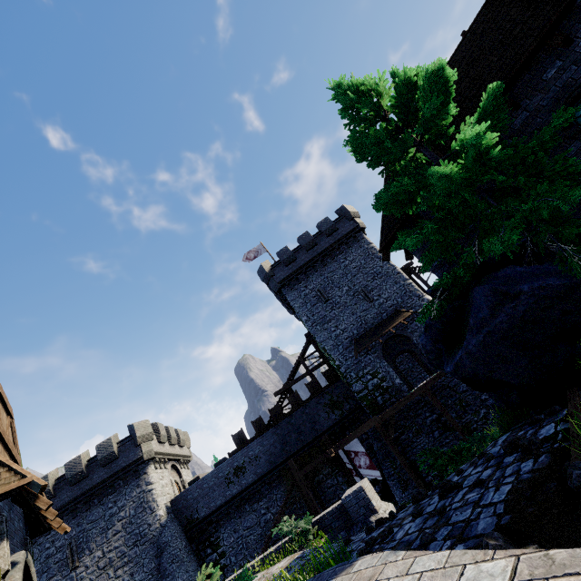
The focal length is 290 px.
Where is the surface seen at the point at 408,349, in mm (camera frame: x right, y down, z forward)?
(9813, 4850, 24062)

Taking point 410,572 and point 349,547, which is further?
point 349,547

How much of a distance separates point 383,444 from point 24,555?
1916 cm

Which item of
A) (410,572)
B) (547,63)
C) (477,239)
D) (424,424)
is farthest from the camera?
(424,424)

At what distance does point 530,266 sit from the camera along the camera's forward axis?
5.61 metres

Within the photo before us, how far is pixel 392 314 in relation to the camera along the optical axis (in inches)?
973

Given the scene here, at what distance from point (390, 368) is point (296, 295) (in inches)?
413

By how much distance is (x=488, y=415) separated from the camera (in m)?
19.7

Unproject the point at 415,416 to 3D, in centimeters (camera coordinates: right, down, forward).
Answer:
(908, 914, 2112)

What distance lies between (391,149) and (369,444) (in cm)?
2346

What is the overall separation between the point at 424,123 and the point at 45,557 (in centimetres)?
3494

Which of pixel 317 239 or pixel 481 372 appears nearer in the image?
pixel 481 372

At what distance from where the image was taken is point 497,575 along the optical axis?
1470 mm

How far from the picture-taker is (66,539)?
21.9 m

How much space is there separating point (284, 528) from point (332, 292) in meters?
19.5

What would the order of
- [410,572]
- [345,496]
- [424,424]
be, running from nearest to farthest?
[410,572]
[345,496]
[424,424]

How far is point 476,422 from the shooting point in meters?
19.7

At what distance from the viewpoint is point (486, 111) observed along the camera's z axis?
6.29m

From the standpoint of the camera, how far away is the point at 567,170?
5105 mm

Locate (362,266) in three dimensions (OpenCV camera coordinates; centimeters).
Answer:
(676, -225, 2722)

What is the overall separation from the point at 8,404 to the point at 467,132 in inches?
631

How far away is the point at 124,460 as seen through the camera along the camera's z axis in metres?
24.1
